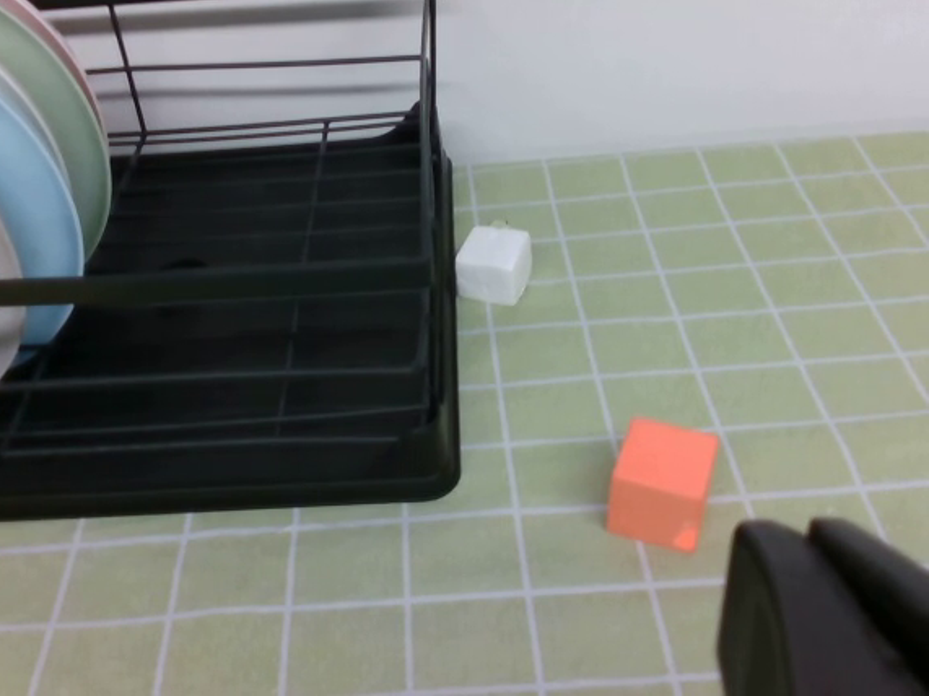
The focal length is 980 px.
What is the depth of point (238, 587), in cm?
43.7
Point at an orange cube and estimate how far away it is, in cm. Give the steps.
Position in the image: (664, 482)
Opposite edges: (647, 544), (673, 426)
Size in the image = sqrt((673 - 647)^2 + (544 - 426)^2) = 121 px
Real size ≈ 5.3 cm
Distance from the camera = focal length * real size / size in the image = 980 * 5.3 / 121 = 42.9 cm
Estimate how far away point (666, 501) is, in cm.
41.2
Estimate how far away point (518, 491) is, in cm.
46.5
